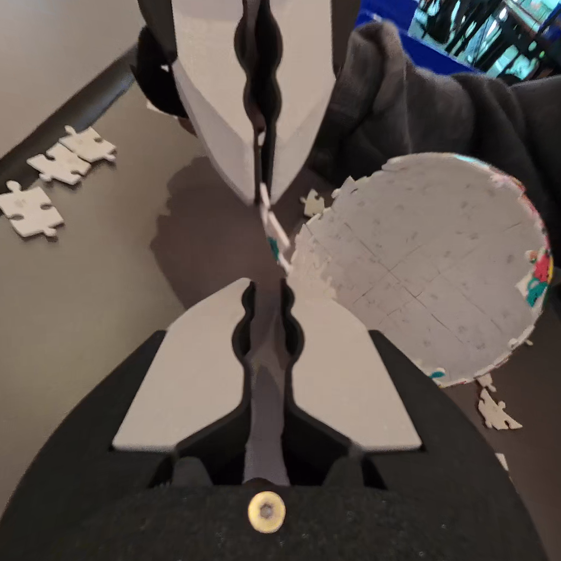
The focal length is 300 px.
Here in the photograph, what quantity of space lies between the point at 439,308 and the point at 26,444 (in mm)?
195

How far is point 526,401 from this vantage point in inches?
10.91

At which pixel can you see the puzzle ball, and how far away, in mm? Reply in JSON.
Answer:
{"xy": [417, 274], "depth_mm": 149}

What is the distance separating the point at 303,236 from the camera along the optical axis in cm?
18.3

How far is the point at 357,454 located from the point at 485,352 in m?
0.107

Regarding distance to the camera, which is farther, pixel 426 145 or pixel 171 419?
pixel 426 145

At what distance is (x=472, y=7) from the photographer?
368.7cm

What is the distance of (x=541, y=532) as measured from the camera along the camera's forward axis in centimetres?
20.7

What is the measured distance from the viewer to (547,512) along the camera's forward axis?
8.60 inches

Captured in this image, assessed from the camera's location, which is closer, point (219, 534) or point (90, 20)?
point (219, 534)

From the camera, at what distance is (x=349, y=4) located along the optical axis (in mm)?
131

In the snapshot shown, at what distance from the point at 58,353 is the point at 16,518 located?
0.119 meters

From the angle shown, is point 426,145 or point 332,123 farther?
point 426,145

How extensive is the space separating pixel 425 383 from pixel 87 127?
0.918 feet

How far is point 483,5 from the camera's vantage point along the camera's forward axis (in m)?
3.330

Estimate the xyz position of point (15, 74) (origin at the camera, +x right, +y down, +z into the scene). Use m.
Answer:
(-0.198, -0.152, 0.231)

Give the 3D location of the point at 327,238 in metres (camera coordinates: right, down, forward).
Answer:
(0.026, -0.023, 0.173)

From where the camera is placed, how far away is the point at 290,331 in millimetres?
100
